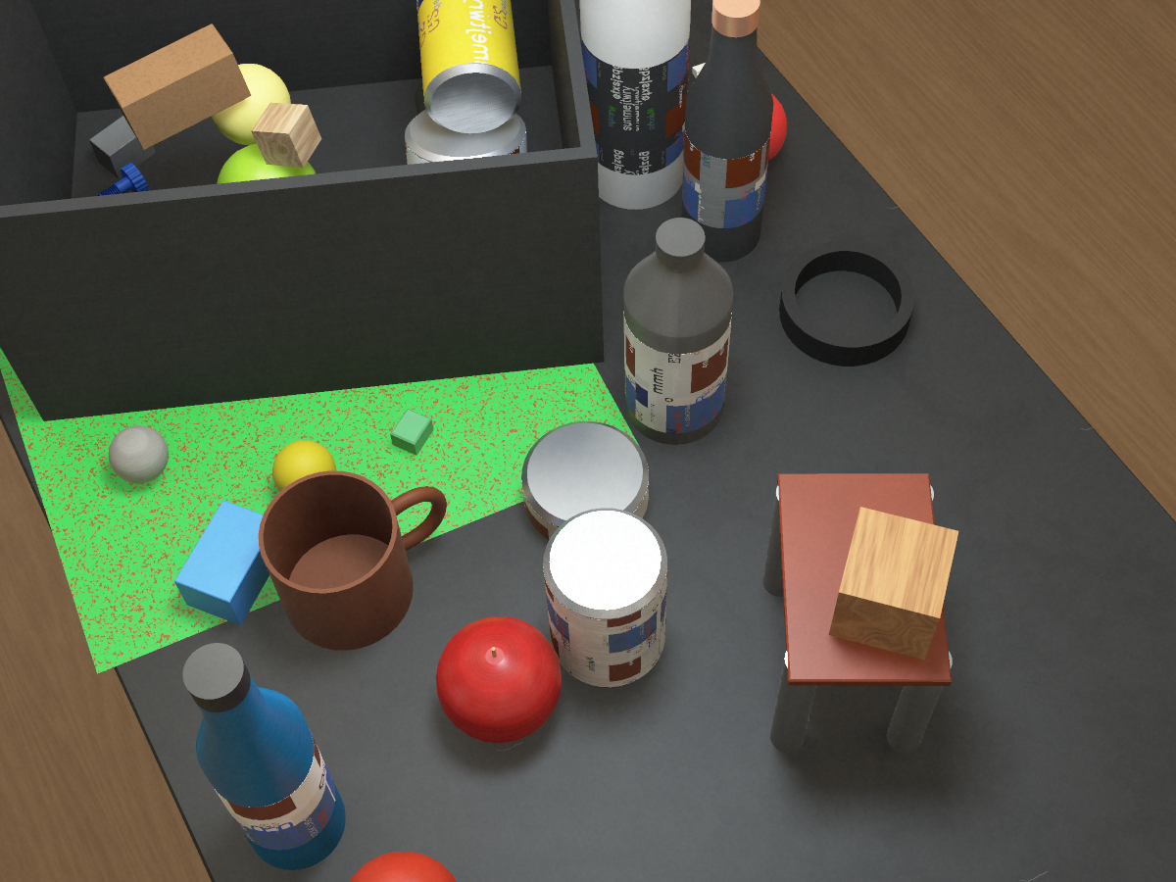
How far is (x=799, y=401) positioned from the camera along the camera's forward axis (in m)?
1.150

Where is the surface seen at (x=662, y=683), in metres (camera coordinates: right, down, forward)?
(0.048, 0.155, 1.042)

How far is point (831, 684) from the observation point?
916 millimetres

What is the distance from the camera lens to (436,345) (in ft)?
3.712

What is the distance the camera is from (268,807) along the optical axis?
0.889 metres

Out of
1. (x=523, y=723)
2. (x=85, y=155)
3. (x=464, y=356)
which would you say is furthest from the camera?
(x=85, y=155)

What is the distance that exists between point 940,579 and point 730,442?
0.279m

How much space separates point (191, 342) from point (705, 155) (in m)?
0.371

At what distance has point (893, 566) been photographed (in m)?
0.886

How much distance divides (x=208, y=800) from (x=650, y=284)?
0.421m

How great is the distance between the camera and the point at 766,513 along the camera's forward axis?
1104 millimetres

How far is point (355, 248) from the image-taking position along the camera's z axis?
1.032m

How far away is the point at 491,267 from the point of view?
1.064 m

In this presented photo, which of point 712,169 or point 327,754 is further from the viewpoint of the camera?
point 712,169

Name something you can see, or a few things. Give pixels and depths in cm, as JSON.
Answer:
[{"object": "block", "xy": [894, 583], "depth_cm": 88.1}]

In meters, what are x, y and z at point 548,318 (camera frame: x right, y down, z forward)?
(-0.027, -0.084, 1.118)

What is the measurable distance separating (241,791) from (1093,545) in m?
0.576
